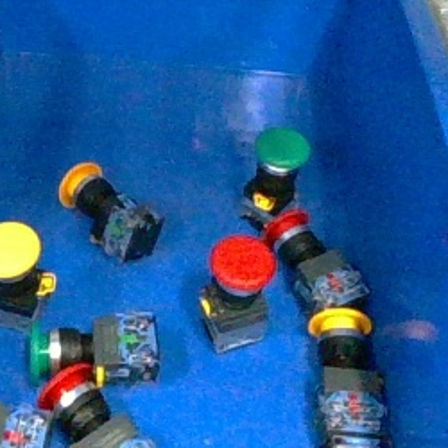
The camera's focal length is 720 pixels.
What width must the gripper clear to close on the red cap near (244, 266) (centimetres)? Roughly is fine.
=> Approximately 4 cm.
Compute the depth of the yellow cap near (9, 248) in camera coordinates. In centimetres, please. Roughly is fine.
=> About 43 cm from the camera.
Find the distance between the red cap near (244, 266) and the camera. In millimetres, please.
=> About 428 mm from the camera.
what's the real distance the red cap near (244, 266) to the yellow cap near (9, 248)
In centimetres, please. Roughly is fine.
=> The distance is about 14 cm.
